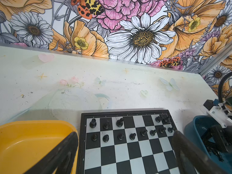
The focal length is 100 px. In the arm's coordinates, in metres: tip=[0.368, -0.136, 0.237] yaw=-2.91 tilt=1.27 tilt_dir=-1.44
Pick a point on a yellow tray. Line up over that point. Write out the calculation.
Yellow tray: at (23, 146)
Going straight down, the gripper lands at: (97, 169)
Error right in the image ≈ -0.167 m
Error up in the image ≈ 0.034 m
Image right, in the arm's axes = (cos(yaw), sin(yaw)) = (cos(-2.91), sin(-2.91)) = (-0.973, -0.230)
Image up, in the arm's axes = (-sin(yaw), cos(yaw)) = (0.230, -0.973)
Move = error right × image right + error up × image up = -0.167 × (-0.973, -0.230) + 0.034 × (0.230, -0.973) = (0.170, 0.005) m
Goal = tip + move = (0.368, -0.136) + (0.170, 0.005) = (0.538, -0.131) m
Length of the move = √(0.170² + 0.005²) = 0.170 m
Lined up already (within 0.02 m)? 0.170 ≥ 0.02, so no
